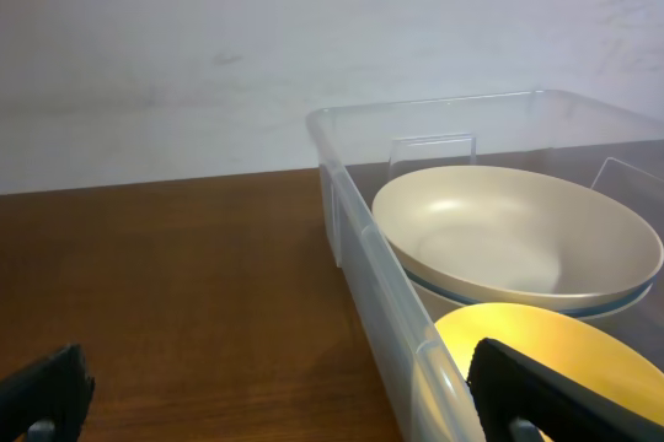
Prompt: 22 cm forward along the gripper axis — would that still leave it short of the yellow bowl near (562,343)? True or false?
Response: false

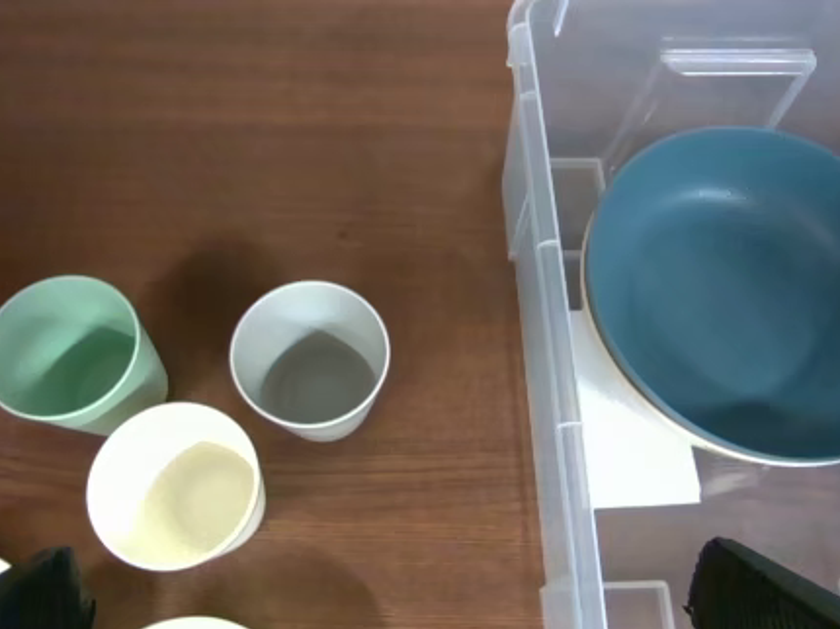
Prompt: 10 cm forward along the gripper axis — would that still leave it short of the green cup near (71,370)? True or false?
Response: true

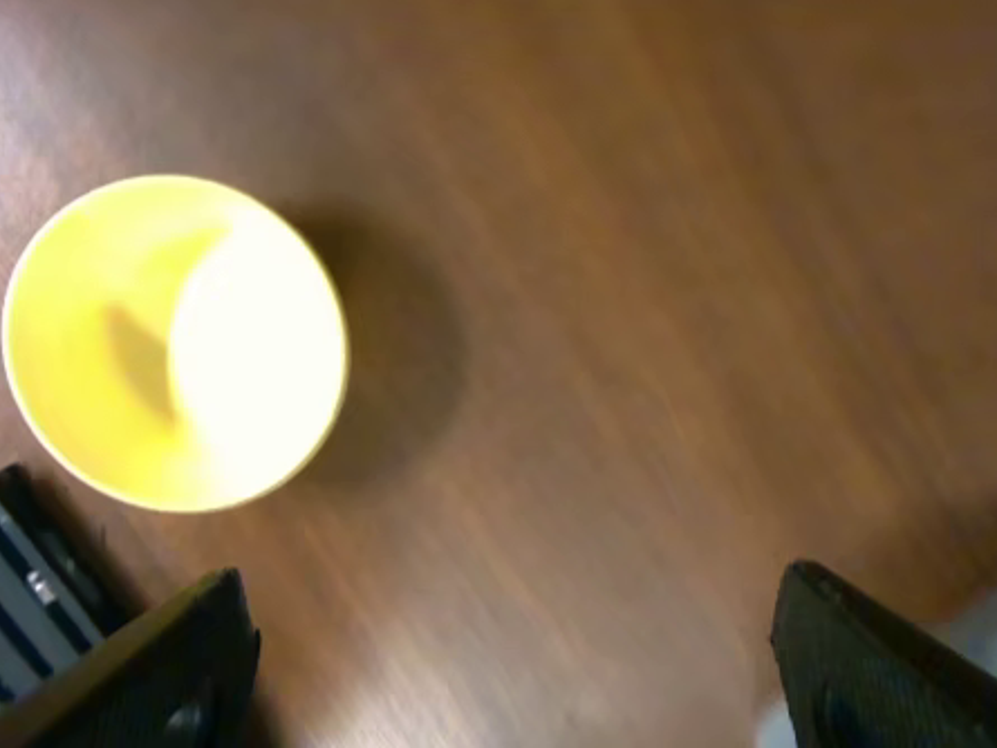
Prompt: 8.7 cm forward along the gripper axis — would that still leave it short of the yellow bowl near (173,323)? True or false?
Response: true

